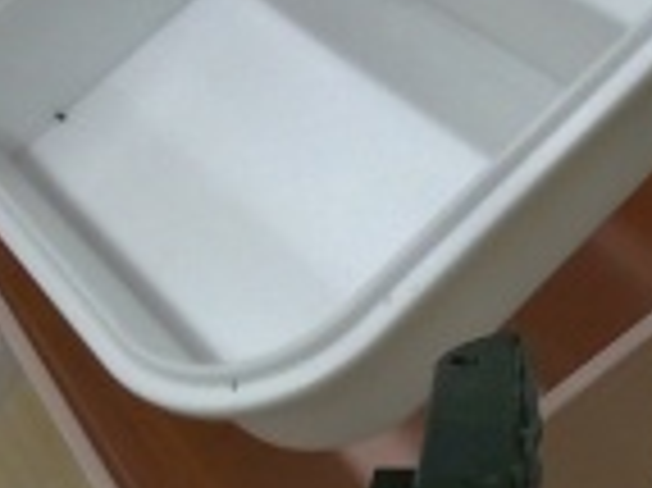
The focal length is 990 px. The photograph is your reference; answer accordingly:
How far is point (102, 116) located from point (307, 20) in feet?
0.15

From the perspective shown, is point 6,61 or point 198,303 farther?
point 6,61

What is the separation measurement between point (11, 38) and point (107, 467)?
93 mm

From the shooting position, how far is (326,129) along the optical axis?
0.19 metres

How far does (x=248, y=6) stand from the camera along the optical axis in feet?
0.70

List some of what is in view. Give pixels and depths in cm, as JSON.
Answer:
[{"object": "tray", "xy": [303, 152], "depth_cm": 18.8}]

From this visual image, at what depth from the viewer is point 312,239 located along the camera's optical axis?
177 millimetres

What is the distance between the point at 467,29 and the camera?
0.19 meters

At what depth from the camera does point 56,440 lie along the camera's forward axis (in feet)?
1.06

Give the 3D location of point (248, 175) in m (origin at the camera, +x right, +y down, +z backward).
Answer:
(-0.013, -0.012, -0.191)

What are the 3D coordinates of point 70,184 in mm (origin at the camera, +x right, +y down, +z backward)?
(-48, -11, -208)

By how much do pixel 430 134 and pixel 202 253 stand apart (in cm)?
4.6

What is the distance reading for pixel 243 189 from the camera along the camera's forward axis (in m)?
0.19

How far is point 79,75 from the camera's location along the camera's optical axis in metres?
0.22

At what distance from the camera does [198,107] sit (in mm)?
205

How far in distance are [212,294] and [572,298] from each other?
153 mm
